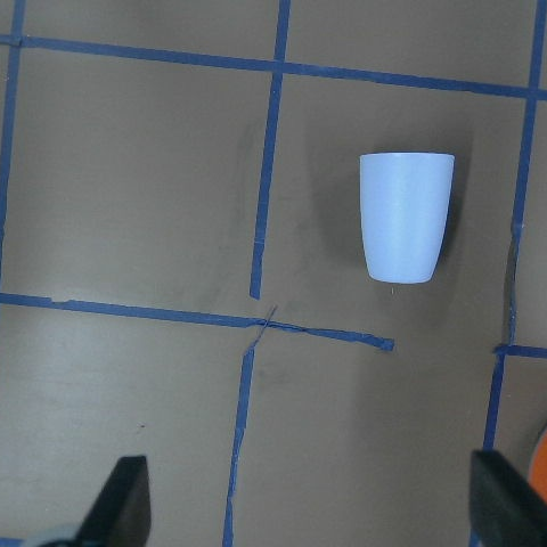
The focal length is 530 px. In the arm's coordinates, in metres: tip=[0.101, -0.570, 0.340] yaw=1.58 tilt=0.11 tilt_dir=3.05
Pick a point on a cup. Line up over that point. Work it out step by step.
Cup: at (405, 185)
Going straight down, the gripper lands at: (279, 339)
Error right in the picture ≈ 0.101 m
Error up in the picture ≈ 0.129 m
Picture right, in the arm's axes = (cos(yaw), sin(yaw)) = (cos(1.58), sin(1.58)) = (-0.009, 1.000)
Picture up, in the arm's axes = (-sin(yaw), cos(yaw)) = (-1.000, -0.009)
Move = error right × picture right + error up × picture up = 0.101 × (-0.009, 1.000) + 0.129 × (-1.000, -0.009) = (-0.130, 0.100) m
Target = tip + move = (0.101, -0.570) + (-0.130, 0.100) = (-0.029, -0.470) m
Length of the move = √((-0.130)² + 0.100²) = 0.164 m
Lined up before moving (within 0.02 m)? 0.164 ≥ 0.02, so no
